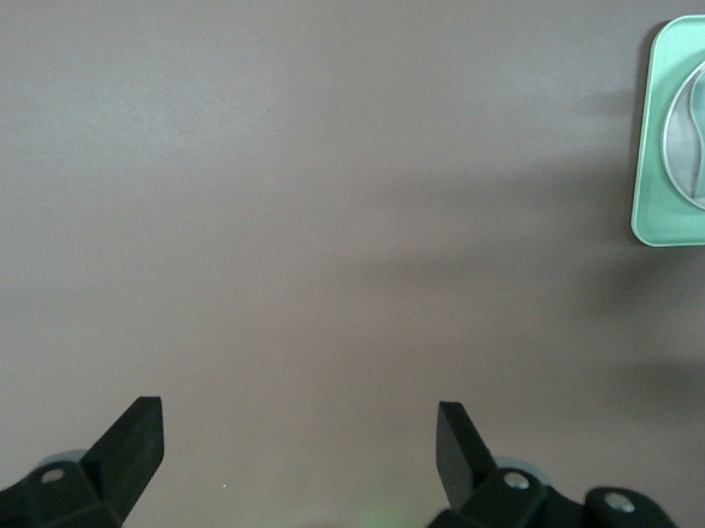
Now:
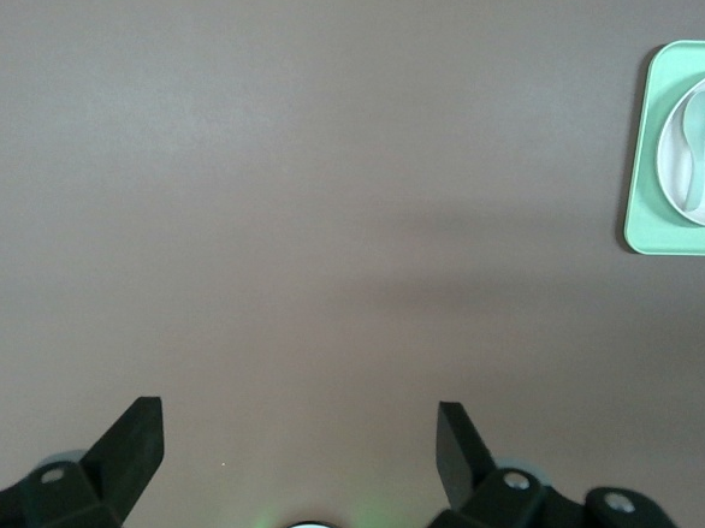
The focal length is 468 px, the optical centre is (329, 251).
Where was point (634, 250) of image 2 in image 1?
[642, 243]
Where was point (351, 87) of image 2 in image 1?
[334, 86]
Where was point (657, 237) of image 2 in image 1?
[667, 227]
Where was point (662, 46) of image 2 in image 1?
[665, 22]
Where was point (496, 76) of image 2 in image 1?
[487, 65]
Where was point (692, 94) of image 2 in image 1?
[698, 73]
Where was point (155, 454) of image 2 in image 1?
on the gripper
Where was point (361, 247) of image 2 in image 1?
[354, 253]
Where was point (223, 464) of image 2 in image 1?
[225, 481]
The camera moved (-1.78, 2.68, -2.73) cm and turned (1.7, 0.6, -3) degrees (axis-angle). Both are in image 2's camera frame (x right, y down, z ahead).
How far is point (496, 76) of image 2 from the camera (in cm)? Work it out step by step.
In image 1: (487, 65)
Lens distortion: small
Corrected for the turn = (487, 65) rotated by (-1.7, -0.6, 3) degrees = (489, 90)
Shift in y = 90 − 76 = 14 px
Pixels from centre = 90 − 251 = -161 px
Depth = (focal length × move down − pixels from centre × move ahead) ÷ shift = (468 × 2.68 − (-161) × (-2.73)) ÷ 14 = (1254.24 − 439.53) ÷ 14 = 814.71 ÷ 14 = 58.2 cm
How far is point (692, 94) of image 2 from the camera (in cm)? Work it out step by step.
In image 1: (698, 73)
Lens distortion: small
Corrected for the turn = (698, 73) rotated by (-1.7, -0.6, 3) degrees = (695, 109)
Shift in y = 109 − 94 = 15 px
Pixels from centre = 109 − 251 = -142 px
Depth = (focal length × move down − pixels from centre × move ahead) ÷ shift = (468 × 2.68 − (-142) × (-2.73)) ÷ 15 = (1254.24 − 387.66) ÷ 15 = 866.58 ÷ 15 = 57.8 cm
